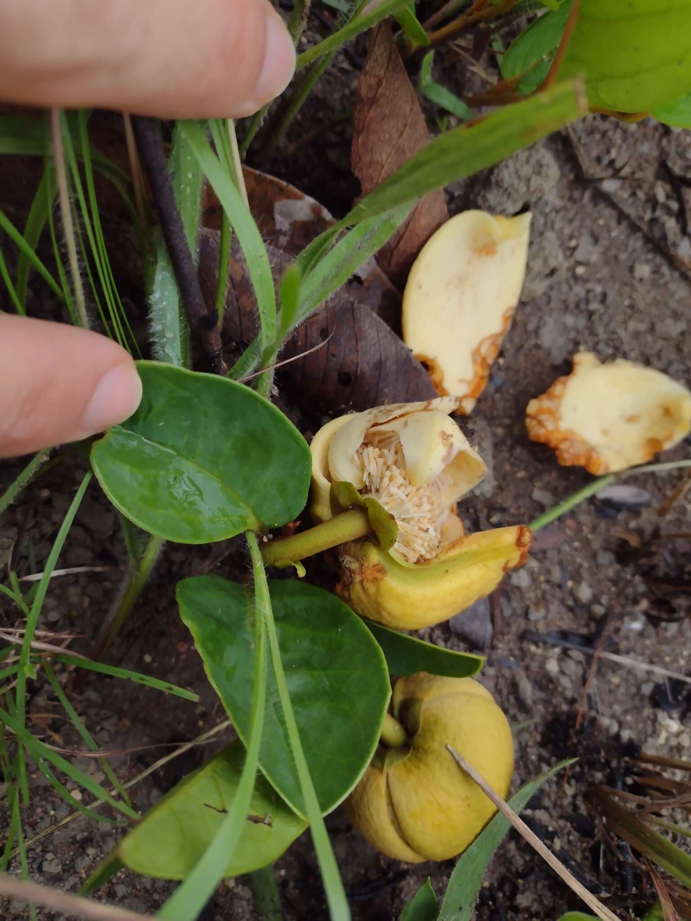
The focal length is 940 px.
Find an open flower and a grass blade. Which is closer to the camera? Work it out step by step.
Open flower: at (418, 509), depth ≈ 15.2 cm
Grass blade: at (240, 230), depth ≈ 12.1 cm
Depths: 12.1 < 15.2
Answer: grass blade
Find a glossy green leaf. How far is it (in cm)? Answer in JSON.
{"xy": [311, 677], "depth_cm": 14.0}
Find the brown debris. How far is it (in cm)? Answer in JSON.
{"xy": [392, 146], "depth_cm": 17.7}
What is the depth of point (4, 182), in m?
0.157
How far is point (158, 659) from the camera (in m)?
0.172
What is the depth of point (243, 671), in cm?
13.7
